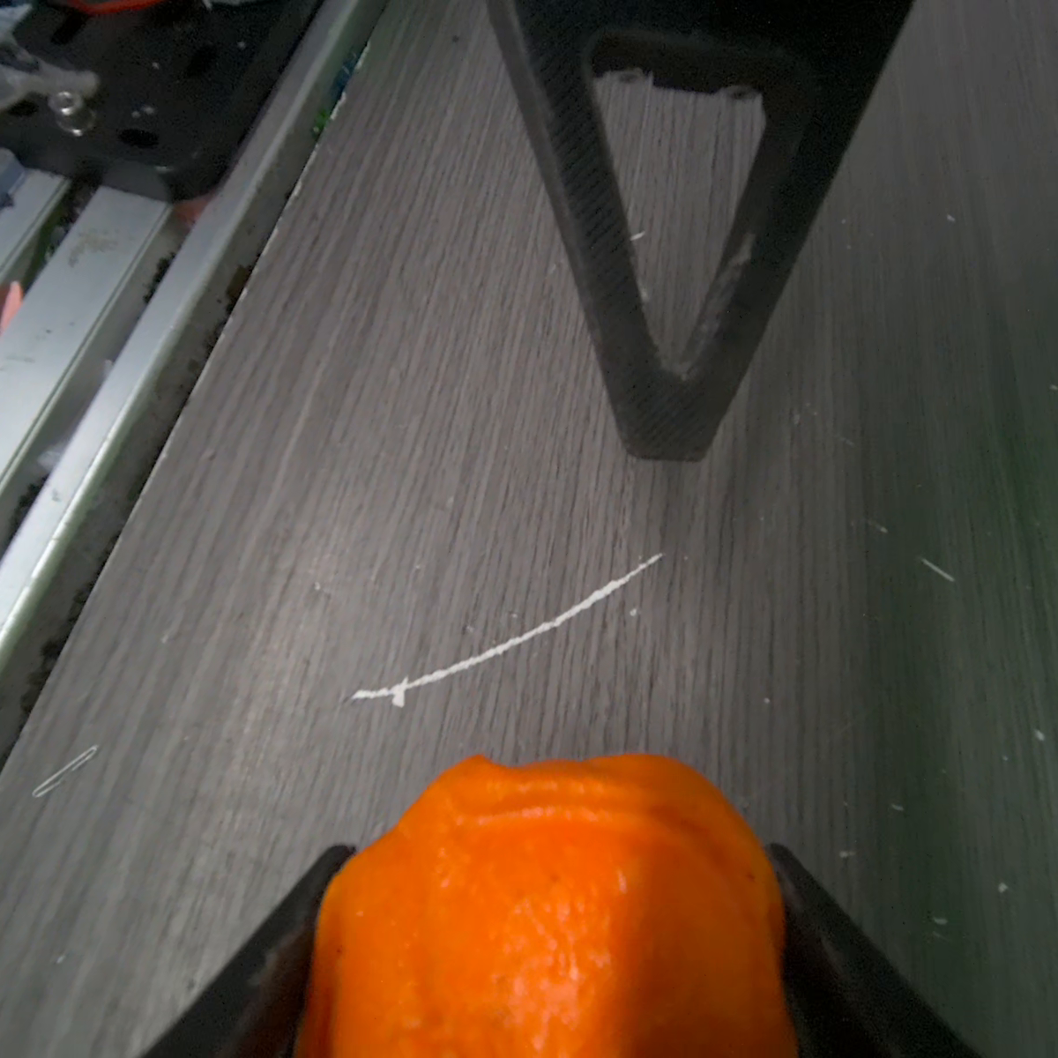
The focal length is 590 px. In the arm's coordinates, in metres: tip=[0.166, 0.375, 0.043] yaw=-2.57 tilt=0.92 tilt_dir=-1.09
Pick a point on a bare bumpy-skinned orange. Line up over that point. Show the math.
Bare bumpy-skinned orange: pixel (563, 909)
Where the gripper would land: (568, 871)
Offset right in the image: about -0.004 m
Offset up in the image: about -0.002 m
Image right, in the arm's axes = (cos(yaw), sin(yaw)) = (cos(-2.57), sin(-2.57)) = (-0.841, -0.541)
Image up, in the arm's axes = (-sin(yaw), cos(yaw)) = (0.541, -0.841)
Move = offset right * image right + offset up * image up = -0.004 * (-0.841, -0.541) + (-0.002) * (0.541, -0.841) = (0.002, 0.004) m
Target = tip + move = (0.166, 0.375) + (0.002, 0.004) = (0.168, 0.379) m
Distance to move = sqrt(0.002^2 + 0.004^2) = 0.004 m
Lined up before the move (within 0.02 m)? 0.004 < 0.02, so yes
